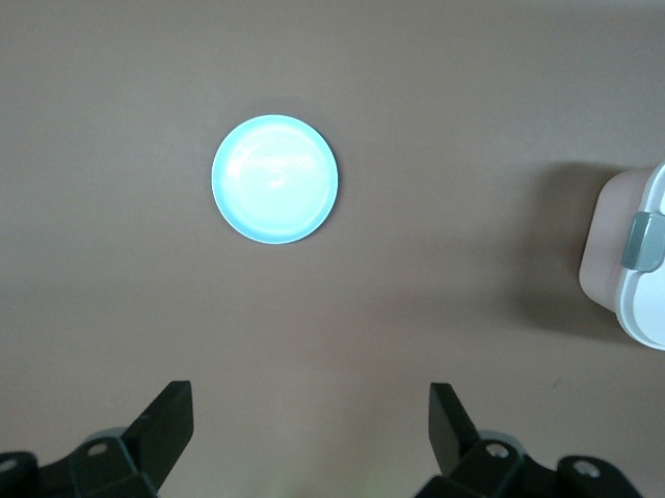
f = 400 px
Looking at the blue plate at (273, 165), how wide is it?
183 millimetres

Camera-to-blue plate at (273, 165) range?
592 millimetres

